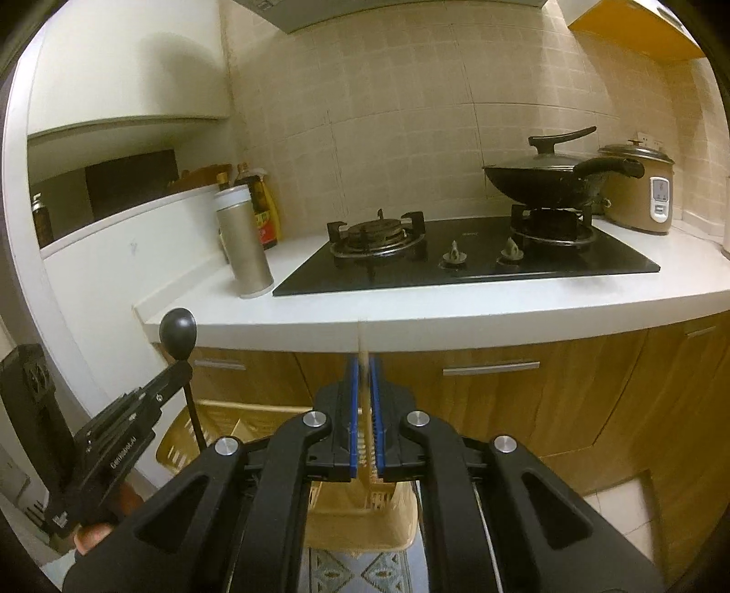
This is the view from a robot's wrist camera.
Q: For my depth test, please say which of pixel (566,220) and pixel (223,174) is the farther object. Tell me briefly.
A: Looking at pixel (566,220) and pixel (223,174), the one further back is pixel (223,174).
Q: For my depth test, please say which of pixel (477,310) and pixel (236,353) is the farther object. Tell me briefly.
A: Looking at pixel (477,310) and pixel (236,353), the one further back is pixel (236,353).
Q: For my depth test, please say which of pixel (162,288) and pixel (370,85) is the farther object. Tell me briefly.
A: Looking at pixel (162,288) and pixel (370,85), the one further back is pixel (370,85).
